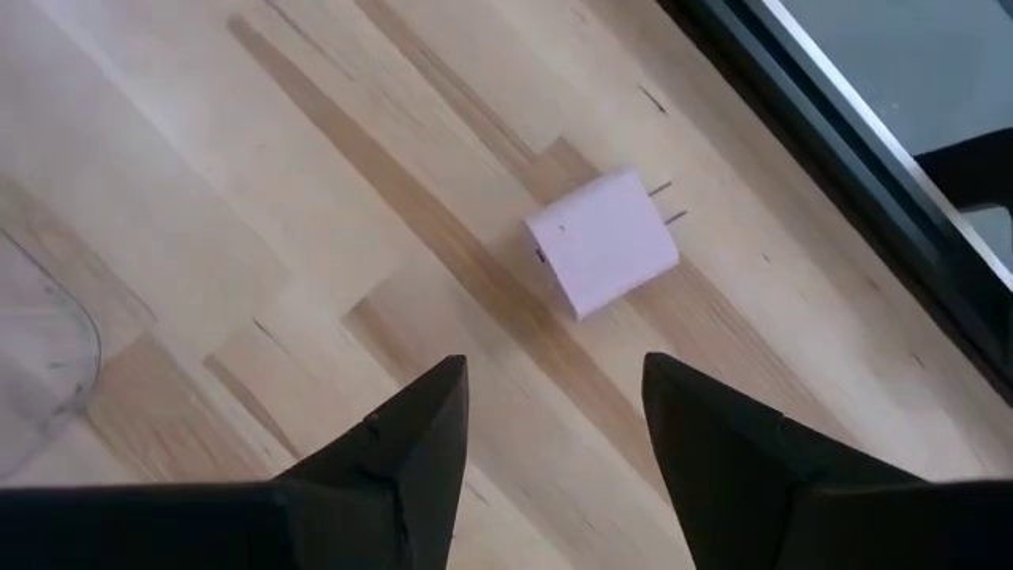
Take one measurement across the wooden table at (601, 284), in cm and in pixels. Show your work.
Real span ~ 34.2 cm
Endpoints: (64, 284), (899, 284)
Apparent span = 899 - 64 = 835 px
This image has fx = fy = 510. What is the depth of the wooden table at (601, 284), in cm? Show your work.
Distance = focal length * real span / apparent span = 510 * 34.2 / 835 = 20.9 cm
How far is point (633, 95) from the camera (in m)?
0.215
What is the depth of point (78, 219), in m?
0.185
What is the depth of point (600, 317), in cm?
21.2
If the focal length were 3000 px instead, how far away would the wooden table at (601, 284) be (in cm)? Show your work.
Distance = focal length * real span / apparent span = 3000 * 34.2 / 835 = 122.9 cm
